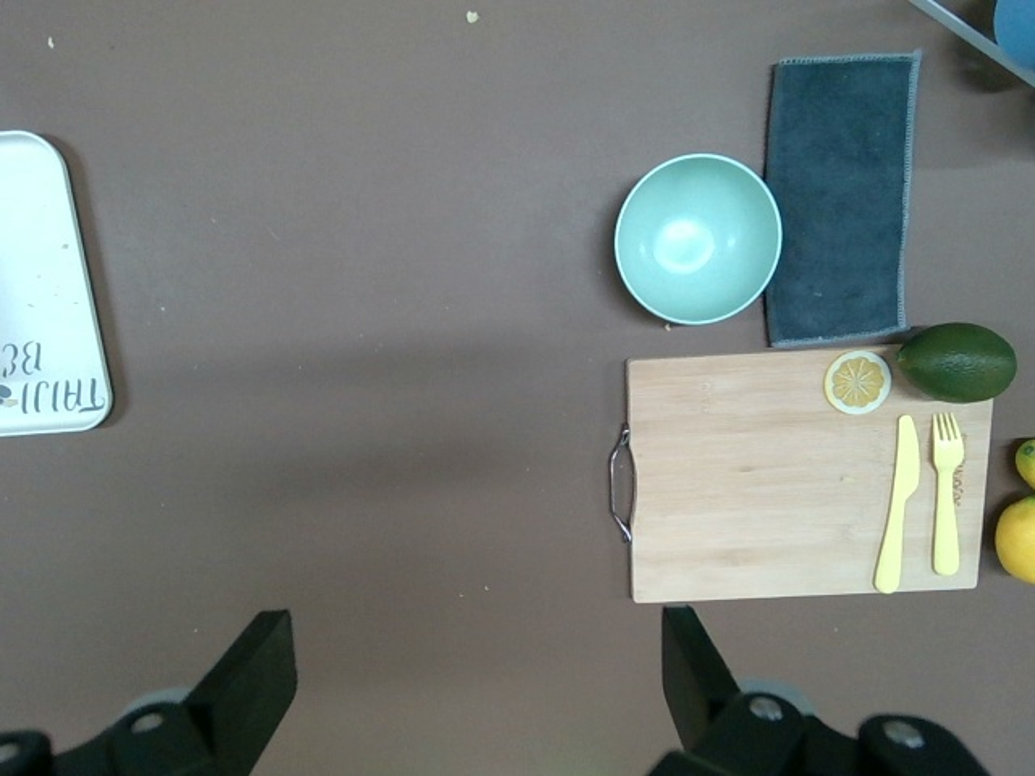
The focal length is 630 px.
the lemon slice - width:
0.058 meters
